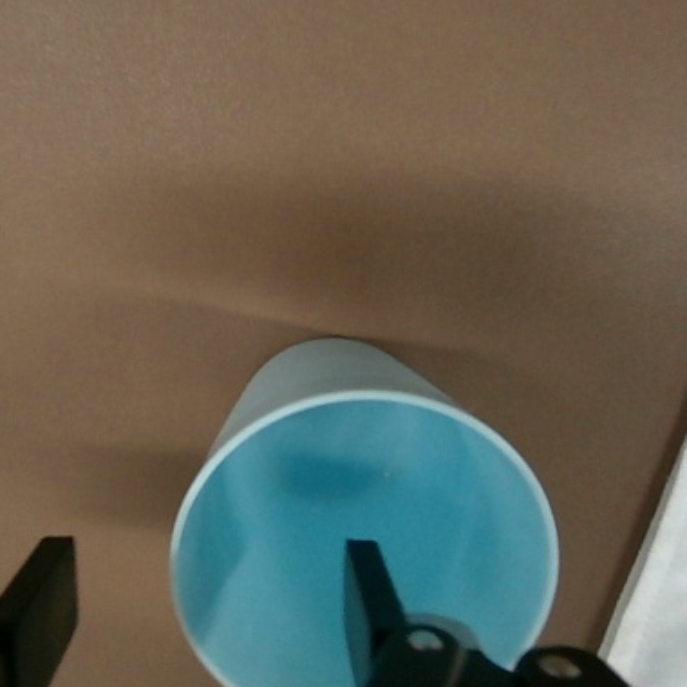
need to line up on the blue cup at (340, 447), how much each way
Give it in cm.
3.8 cm to the right / 2.1 cm up
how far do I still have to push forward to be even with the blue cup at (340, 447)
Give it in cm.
Approximately 5.8 cm
